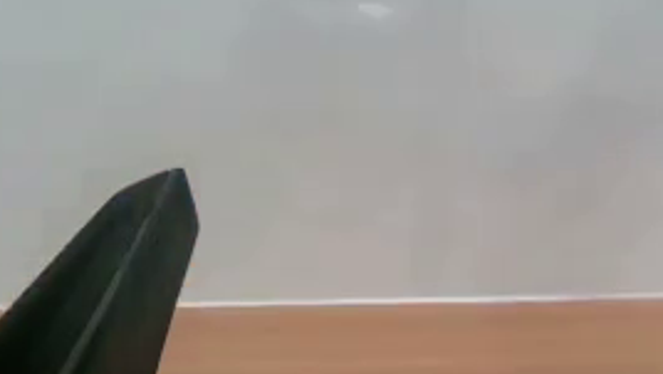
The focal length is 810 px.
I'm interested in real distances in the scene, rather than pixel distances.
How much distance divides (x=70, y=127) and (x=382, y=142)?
0.879ft

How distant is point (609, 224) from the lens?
789 millimetres

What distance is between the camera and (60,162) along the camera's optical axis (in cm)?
74.1

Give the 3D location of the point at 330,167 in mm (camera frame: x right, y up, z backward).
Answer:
(2, 18, -750)

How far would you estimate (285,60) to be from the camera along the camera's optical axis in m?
0.700

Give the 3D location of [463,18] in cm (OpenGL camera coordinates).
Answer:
(11.4, 14.3, -68.4)

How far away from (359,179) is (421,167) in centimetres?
5.9

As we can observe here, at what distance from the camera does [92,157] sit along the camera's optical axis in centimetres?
74.1

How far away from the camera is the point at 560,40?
0.694 m

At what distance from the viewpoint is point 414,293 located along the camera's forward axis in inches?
32.43

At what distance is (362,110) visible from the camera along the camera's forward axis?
72.2 centimetres

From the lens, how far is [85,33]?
0.687 m

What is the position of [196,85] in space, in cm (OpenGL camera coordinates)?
(-11.1, 8.5, -71.0)

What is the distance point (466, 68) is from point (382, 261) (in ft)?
0.703

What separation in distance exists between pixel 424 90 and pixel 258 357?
11.07 inches

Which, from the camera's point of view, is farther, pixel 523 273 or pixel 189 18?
pixel 523 273

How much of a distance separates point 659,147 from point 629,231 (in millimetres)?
97

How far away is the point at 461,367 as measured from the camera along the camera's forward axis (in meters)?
0.729

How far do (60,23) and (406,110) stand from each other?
29.1 cm
